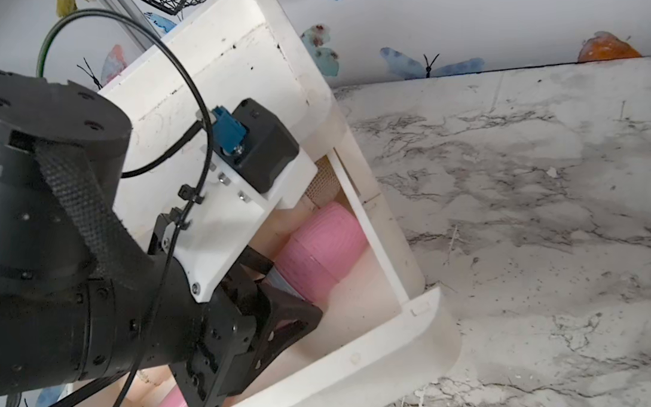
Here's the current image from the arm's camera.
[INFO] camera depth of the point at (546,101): 20.2in
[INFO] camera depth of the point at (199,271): 7.3in
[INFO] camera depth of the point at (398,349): 8.0in
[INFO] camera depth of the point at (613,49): 20.7in
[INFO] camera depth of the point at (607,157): 17.6in
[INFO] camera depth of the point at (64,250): 4.8in
